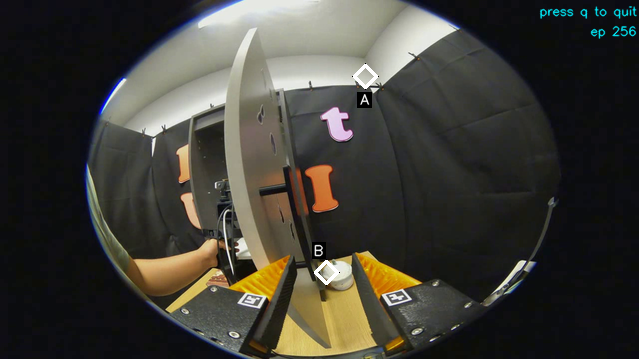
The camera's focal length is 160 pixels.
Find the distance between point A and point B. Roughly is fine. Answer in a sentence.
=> The direct distance between point A and point B works out to 1.93 m.
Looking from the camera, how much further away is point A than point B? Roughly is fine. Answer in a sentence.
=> The additional distance from the camera to point A, beyond point B, is 0.74 m.
